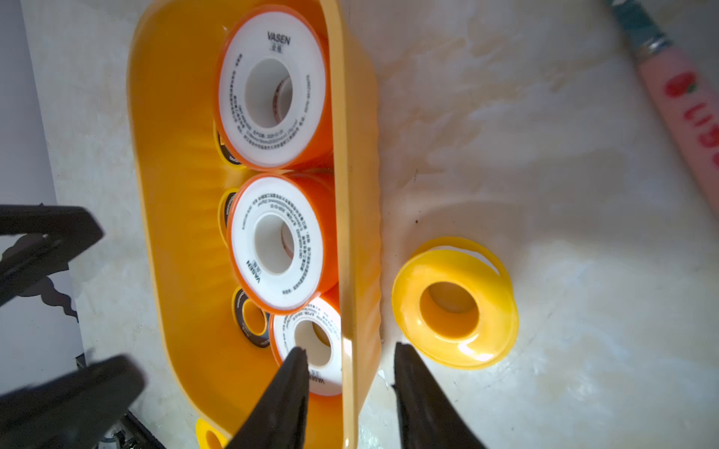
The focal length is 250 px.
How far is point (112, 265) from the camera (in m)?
0.392
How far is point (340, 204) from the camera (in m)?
0.095
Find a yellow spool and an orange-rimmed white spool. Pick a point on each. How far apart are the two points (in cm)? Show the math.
Yellow spool: pixel (465, 337), depth: about 12.2 cm
Orange-rimmed white spool: pixel (300, 209), depth: about 12.5 cm
Gap across the image: about 9.9 cm
Depth gap = 12.5 - 12.2 = 0.3 cm
Total distance = sqrt(gap across the image^2 + depth gap^2) = sqrt(9.9^2 + 0.3^2) = 9.9 cm
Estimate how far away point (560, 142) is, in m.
0.114
